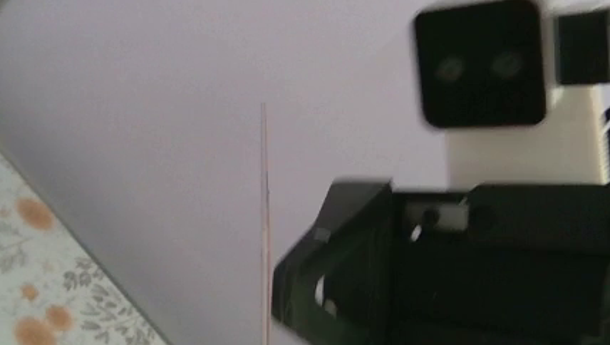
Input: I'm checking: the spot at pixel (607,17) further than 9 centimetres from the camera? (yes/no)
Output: Yes.
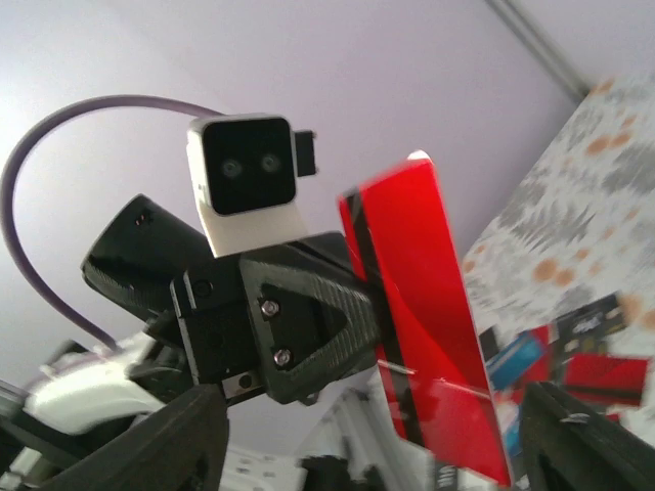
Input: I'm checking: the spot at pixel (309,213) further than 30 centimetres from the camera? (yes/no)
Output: Yes.
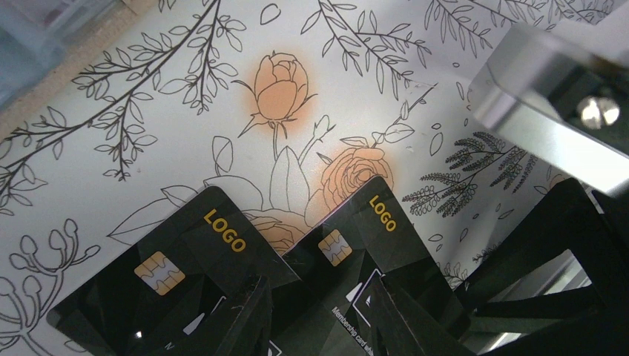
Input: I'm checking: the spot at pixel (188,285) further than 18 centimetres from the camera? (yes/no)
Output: No.
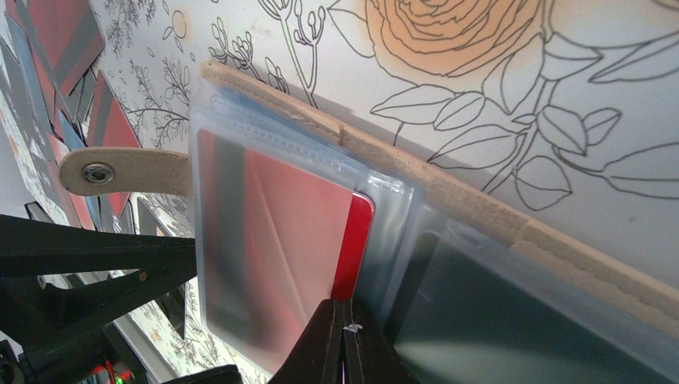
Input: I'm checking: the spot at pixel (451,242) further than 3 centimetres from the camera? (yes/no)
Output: Yes.
